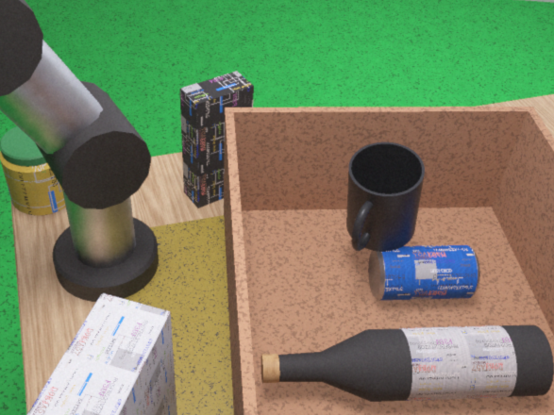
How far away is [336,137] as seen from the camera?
0.873 m

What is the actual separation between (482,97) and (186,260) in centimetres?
181.4

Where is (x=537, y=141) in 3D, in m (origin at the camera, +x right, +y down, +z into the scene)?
(0.326, -0.083, 0.852)

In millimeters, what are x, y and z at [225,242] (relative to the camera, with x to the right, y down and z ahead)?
(-70, 48, 901)

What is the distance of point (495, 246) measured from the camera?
0.926 m

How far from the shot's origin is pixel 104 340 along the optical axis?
1.764 ft

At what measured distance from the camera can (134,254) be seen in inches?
32.54

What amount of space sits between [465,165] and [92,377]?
608 millimetres

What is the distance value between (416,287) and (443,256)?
5.0cm

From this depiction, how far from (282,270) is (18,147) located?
380 mm

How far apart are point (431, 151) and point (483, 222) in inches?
5.54

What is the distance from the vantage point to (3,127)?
6.900 ft

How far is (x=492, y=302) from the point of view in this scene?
2.791 feet

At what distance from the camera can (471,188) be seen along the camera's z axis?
37.69 inches

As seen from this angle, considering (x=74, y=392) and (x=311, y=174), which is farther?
(x=311, y=174)

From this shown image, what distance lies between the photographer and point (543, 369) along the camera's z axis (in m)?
0.704

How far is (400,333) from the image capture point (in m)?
0.713

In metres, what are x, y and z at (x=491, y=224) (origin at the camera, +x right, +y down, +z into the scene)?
(0.303, 0.023, 0.959)

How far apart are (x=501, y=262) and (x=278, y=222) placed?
30.3cm
